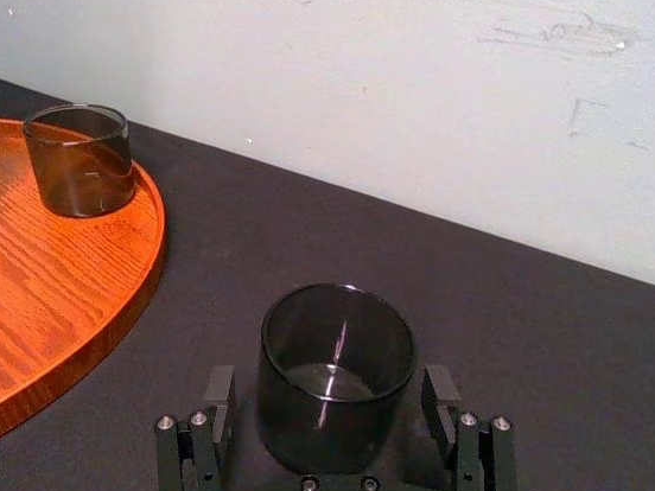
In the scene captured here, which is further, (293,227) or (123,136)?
(293,227)

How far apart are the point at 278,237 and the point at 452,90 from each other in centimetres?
17.2

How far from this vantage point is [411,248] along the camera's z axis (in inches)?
14.02

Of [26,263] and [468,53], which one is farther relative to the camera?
[468,53]

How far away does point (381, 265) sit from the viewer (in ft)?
1.099

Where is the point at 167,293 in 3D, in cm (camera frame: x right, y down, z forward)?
(-9.8, 3.0, 28.4)

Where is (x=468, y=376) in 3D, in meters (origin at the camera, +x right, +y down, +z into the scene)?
(0.078, 0.073, 0.263)

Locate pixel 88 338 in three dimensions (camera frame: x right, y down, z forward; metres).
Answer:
(-0.117, 0.046, 0.225)

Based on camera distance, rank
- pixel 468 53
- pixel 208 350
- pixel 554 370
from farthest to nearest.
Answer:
1. pixel 468 53
2. pixel 554 370
3. pixel 208 350

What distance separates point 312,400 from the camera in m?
0.175

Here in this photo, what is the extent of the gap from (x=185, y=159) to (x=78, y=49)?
0.584 feet

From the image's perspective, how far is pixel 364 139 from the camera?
399 millimetres

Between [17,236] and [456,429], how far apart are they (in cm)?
29.7

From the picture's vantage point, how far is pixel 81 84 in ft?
1.601

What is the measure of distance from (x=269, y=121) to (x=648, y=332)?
0.334m

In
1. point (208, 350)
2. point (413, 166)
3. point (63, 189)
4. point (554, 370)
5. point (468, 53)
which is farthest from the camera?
point (413, 166)

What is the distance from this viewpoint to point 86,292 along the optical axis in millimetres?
270

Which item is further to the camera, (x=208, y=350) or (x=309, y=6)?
(x=309, y=6)

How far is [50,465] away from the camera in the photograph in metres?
0.193

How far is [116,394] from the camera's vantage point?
0.224 meters

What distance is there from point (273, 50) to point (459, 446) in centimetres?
34.3

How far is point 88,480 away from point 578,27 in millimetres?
373

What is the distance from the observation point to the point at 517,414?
0.247 metres
